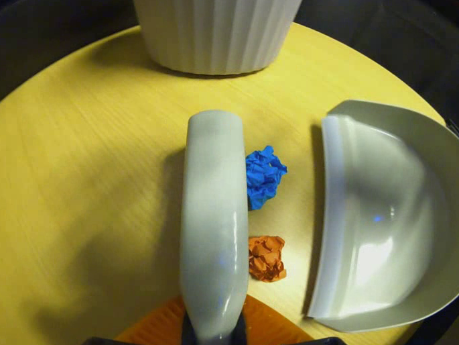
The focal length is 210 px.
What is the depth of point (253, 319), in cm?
9.7
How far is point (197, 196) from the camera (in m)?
0.11
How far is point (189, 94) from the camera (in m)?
0.20
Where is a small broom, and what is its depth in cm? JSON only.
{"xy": [214, 221], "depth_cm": 10.6}
